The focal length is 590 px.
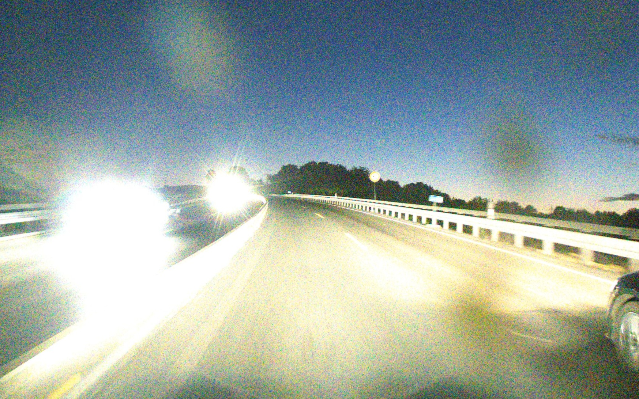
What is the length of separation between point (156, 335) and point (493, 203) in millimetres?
15001

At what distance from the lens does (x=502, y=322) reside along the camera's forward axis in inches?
273

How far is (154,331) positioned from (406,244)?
37.6 ft

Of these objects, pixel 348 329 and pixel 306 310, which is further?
pixel 306 310

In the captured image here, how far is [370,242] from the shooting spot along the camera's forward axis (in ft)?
57.8

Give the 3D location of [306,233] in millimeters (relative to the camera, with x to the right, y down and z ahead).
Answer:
(-457, 1137, 20805)

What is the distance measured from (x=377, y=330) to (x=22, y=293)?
5.44 meters

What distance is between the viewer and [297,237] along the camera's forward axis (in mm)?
19111

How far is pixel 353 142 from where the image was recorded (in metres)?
45.4

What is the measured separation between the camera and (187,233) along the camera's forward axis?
20.4 metres

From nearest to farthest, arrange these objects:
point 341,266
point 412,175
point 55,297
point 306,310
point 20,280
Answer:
point 306,310 → point 55,297 → point 20,280 → point 341,266 → point 412,175

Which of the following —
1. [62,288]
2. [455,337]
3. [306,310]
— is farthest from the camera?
[62,288]

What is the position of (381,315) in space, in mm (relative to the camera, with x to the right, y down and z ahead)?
(764, 1374, 7328)

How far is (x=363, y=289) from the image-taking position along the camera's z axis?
30.0 feet

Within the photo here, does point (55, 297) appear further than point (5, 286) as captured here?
No

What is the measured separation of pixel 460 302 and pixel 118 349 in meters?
4.82

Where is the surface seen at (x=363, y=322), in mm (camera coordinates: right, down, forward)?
(516, 1364, 6925)

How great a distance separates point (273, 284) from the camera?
9609mm

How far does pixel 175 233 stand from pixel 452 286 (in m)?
12.9

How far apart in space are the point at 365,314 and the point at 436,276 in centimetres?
371

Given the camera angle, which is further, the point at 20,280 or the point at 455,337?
the point at 20,280

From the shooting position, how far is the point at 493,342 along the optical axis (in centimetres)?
595

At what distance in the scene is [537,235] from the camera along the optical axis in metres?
15.1
